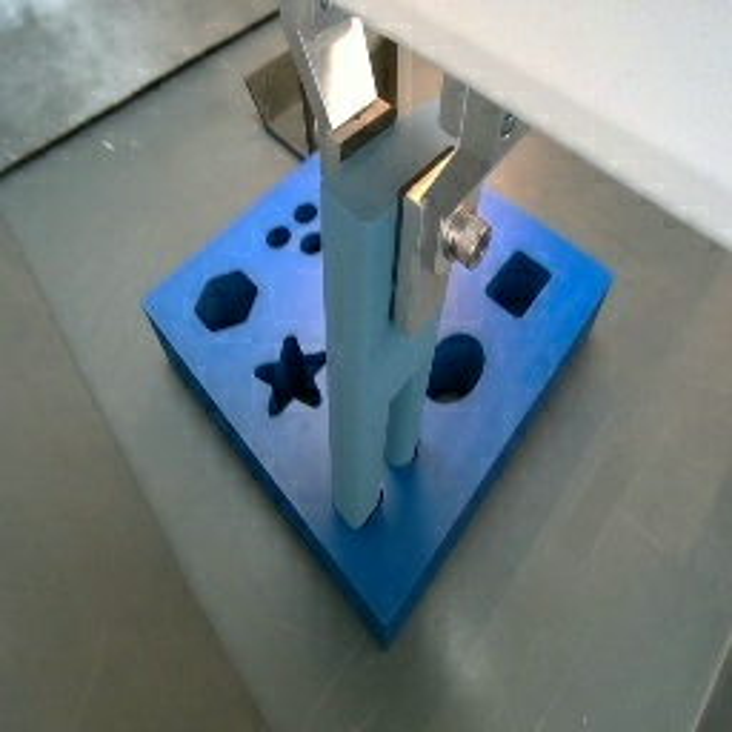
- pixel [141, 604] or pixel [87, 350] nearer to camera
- Pixel [141, 604]
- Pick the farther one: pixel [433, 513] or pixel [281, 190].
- Pixel [281, 190]
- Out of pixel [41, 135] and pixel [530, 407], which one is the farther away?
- Pixel [41, 135]
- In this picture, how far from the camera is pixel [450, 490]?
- 23.7 cm
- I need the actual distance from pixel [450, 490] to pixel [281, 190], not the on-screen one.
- 22.4 cm
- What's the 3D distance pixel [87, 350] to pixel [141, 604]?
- 18.7 cm
